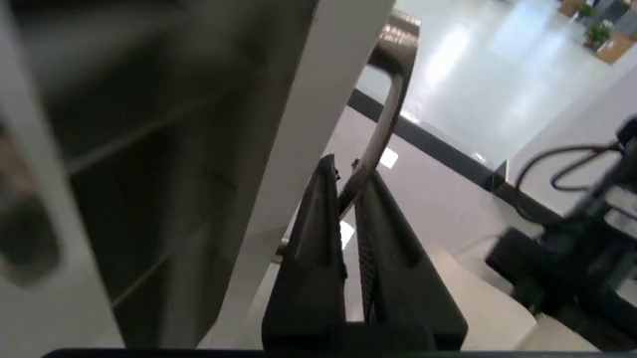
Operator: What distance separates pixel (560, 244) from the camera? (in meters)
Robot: around 0.246 meters
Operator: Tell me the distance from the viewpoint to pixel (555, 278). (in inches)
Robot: around 9.4 inches
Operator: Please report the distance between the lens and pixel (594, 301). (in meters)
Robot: around 0.228 meters
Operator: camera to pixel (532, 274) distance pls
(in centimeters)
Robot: around 25.0 centimeters
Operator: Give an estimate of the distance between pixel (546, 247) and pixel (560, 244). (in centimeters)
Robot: around 1.0 centimeters
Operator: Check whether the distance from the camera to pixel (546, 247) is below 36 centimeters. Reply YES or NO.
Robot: YES
